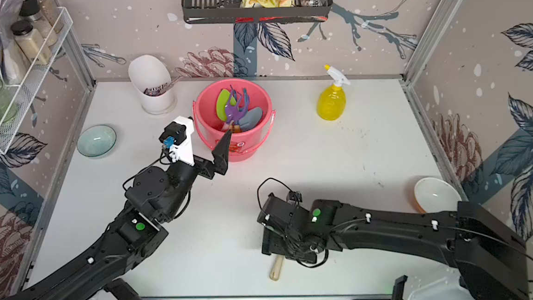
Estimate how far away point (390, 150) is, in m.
1.03
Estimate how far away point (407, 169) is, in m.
1.00
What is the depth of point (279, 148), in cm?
105.2
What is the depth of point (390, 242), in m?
0.51
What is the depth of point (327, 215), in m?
0.60
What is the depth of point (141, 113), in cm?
112.7
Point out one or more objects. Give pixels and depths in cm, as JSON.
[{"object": "purple toy rake pink handle", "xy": [238, 103], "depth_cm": 97.9}, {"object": "green toy shovel yellow handle", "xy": [221, 103], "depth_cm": 99.8}]
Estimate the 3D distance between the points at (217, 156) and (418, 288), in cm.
43.2
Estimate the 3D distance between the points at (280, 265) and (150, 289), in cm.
31.8
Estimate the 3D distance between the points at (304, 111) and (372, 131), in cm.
22.4
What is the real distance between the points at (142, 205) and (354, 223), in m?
0.34
